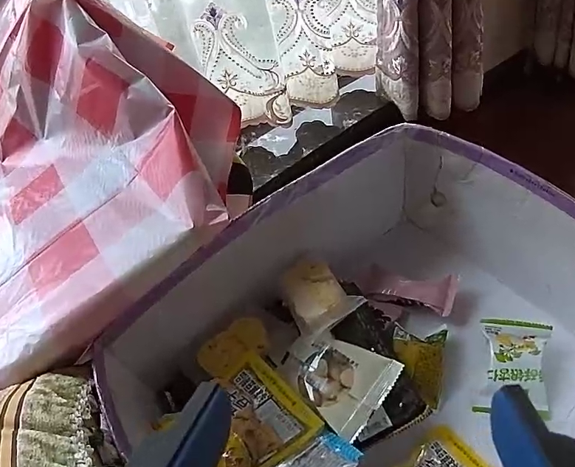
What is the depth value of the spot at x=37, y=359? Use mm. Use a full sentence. The camera sees the spot at x=37, y=359 at a depth of 250 mm.
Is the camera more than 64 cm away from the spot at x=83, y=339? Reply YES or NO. NO
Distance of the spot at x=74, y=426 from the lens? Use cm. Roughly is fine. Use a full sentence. Along the camera's viewing axis, the spot at x=74, y=426 is 21 cm out.
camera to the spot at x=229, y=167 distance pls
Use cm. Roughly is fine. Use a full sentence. Relative to the camera, the spot at x=229, y=167 sits at a depth of 58 cm.
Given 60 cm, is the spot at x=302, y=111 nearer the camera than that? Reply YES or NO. NO
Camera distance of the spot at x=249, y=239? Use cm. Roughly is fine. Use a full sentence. Looking through the camera, the spot at x=249, y=239 is about 33 cm away.
